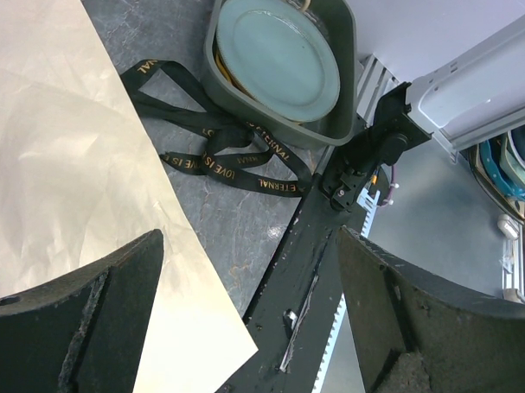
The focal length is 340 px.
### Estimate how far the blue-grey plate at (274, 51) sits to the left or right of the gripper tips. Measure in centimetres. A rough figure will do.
right by 4 cm

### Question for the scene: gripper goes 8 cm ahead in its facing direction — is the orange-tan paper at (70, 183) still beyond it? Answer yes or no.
yes

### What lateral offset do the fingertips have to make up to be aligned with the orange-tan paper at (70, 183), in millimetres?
left by 181 mm

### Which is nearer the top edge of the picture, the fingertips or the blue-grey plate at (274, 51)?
the blue-grey plate at (274, 51)

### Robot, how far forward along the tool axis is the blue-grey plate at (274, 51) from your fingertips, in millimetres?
approximately 418 mm

